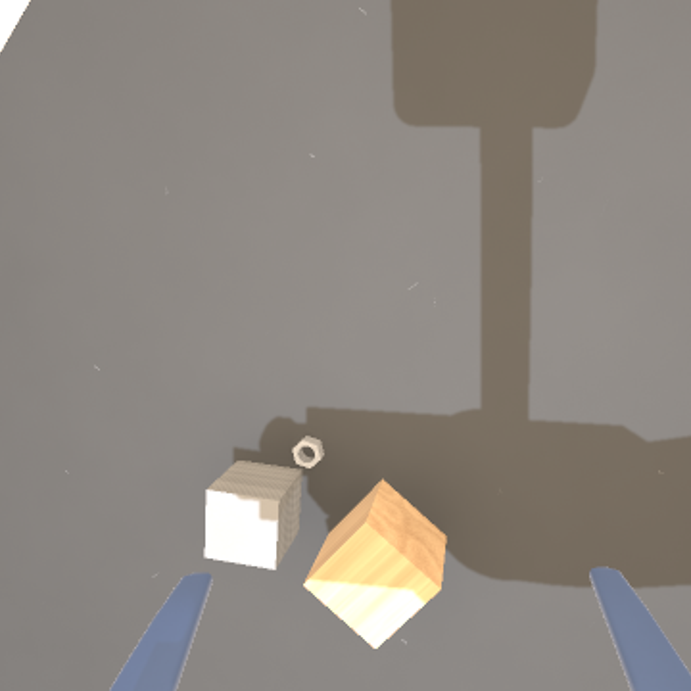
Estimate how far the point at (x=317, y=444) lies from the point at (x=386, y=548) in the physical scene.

0.046 m

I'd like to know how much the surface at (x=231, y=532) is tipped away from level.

0°

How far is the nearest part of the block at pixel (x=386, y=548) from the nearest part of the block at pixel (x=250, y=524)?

0.012 m

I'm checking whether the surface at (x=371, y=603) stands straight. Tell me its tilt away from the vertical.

90°

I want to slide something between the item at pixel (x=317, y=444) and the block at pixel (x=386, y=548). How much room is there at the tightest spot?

0.022 m

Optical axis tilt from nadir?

17°

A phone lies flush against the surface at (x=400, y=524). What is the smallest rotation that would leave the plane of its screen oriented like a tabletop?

90°

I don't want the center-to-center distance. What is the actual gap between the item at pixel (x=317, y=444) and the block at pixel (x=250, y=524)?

0.004 m

